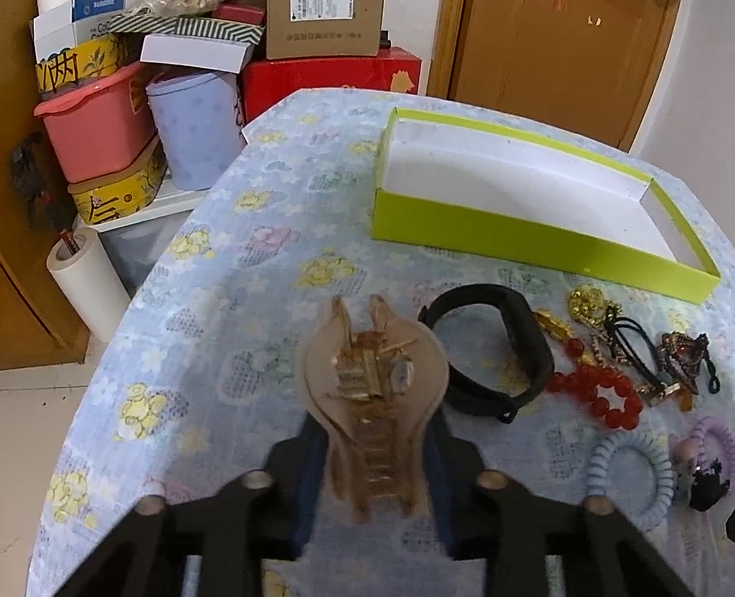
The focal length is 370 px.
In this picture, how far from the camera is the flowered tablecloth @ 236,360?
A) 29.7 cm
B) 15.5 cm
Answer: B
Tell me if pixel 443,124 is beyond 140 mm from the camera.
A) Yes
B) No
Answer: A
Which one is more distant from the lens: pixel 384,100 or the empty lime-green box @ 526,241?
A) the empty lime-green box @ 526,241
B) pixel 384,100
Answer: B
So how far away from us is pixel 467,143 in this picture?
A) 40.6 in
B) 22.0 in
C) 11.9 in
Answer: C
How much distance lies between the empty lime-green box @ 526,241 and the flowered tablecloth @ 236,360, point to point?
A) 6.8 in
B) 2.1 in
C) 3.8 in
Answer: A
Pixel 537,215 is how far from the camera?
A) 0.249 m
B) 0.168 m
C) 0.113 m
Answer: A
